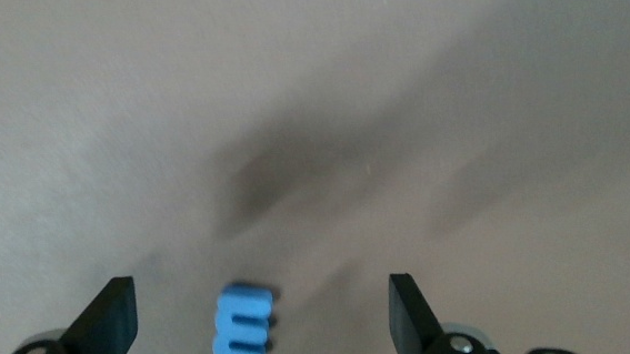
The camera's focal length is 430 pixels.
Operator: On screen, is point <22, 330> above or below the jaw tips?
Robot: below
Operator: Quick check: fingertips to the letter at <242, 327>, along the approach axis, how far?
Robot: 0.02 m
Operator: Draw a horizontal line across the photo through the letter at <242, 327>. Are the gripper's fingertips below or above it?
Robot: above
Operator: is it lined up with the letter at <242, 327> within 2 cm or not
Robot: no
